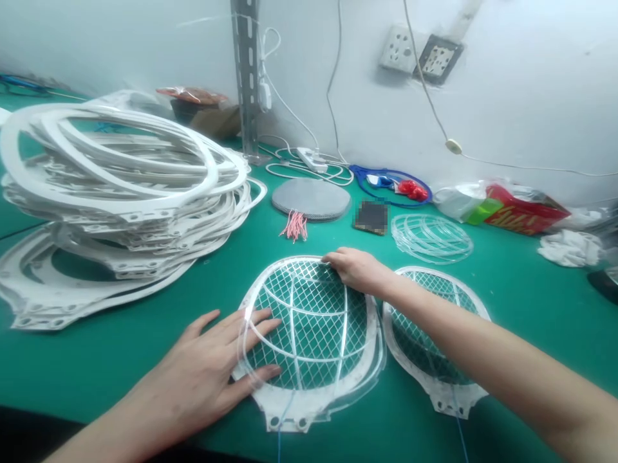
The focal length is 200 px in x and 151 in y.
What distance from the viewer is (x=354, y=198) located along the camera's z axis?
52.4 centimetres

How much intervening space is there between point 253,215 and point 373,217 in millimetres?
281

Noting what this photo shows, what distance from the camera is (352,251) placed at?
1.009 feet

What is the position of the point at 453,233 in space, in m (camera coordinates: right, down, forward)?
(0.380, 0.007, 0.477)

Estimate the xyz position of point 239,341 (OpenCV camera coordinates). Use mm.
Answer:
(-65, 143, 211)

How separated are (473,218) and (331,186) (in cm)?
43.7

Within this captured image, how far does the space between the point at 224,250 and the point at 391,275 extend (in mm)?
260

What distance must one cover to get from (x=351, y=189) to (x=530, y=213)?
539 millimetres

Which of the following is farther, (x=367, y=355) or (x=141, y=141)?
(x=141, y=141)

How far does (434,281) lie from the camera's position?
344 millimetres

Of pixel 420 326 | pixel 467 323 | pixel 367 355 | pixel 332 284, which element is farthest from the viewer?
pixel 332 284

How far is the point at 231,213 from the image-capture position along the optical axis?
1.122 feet

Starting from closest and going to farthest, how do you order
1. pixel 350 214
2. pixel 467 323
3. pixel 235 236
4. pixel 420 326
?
pixel 467 323
pixel 420 326
pixel 235 236
pixel 350 214

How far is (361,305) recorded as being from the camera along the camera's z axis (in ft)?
0.951

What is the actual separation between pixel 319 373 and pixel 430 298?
0.543 feet

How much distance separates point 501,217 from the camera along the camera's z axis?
530 mm

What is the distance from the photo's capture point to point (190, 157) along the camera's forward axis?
16.64 inches

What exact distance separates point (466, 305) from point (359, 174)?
1.804 feet

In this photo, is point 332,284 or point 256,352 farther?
point 332,284

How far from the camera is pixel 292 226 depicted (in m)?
0.398

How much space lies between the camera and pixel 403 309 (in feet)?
0.751

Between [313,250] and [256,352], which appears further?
[313,250]

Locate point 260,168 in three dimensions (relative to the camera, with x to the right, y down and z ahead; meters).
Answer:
(-0.130, -0.234, 0.592)
